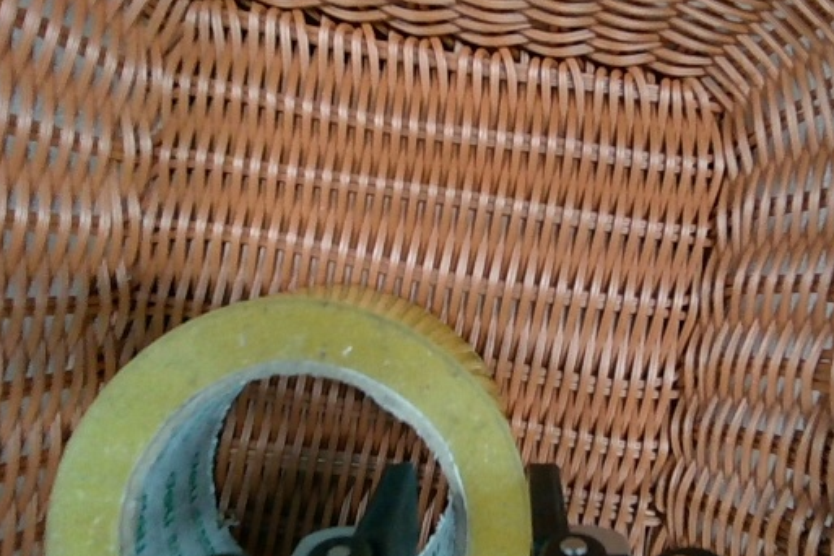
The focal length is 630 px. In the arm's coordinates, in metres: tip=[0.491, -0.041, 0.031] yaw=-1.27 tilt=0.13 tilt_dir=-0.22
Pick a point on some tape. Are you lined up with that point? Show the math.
Tape: at (134, 511)
Spot straight below the gripper: (469, 499)
Error right in the picture ≈ -0.078 m
Error up in the picture ≈ 0.005 m
Picture right, in the arm's axes = (cos(yaw), sin(yaw)) = (cos(-1.27), sin(-1.27)) = (0.296, -0.955)
Picture up, in the arm's axes = (-sin(yaw), cos(yaw)) = (0.955, 0.296)
Move = error right × picture right + error up × picture up = -0.078 × (0.296, -0.955) + 0.005 × (0.955, 0.296) = (-0.018, 0.076) m
New position = tip + move = (0.491, -0.041) + (-0.018, 0.076) = (0.473, 0.035) m
Distance to move = √((-0.018)² + 0.076²) = 0.078 m
Lined up (within 0.02 m)? 0.078 ≥ 0.02, so no
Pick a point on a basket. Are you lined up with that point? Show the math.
Basket: at (654, 129)
Spot straight below the gripper: (469, 499)
Error right in the picture ≈ 0.059 m
Error up in the picture ≈ 0.103 m
Picture right, in the arm's axes = (cos(yaw), sin(yaw)) = (cos(-1.27), sin(-1.27)) = (0.296, -0.955)
Picture up, in the arm's axes = (-sin(yaw), cos(yaw)) = (0.955, 0.296)
Move = error right × picture right + error up × picture up = 0.059 × (0.296, -0.955) + 0.103 × (0.955, 0.296) = (0.116, -0.026) m
New position = tip + move = (0.491, -0.041) + (0.116, -0.026) = (0.607, -0.067) m
Distance to move = √(0.116² + (-0.026)²) = 0.119 m
Lined up (within 0.02 m)? 0.119 ≥ 0.02, so no
